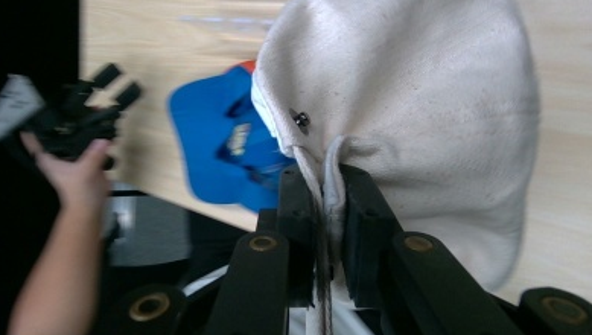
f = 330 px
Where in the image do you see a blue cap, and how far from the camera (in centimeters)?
(224, 145), 41.6 centimetres
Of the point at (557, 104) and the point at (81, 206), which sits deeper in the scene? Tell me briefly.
The farther one is the point at (81, 206).
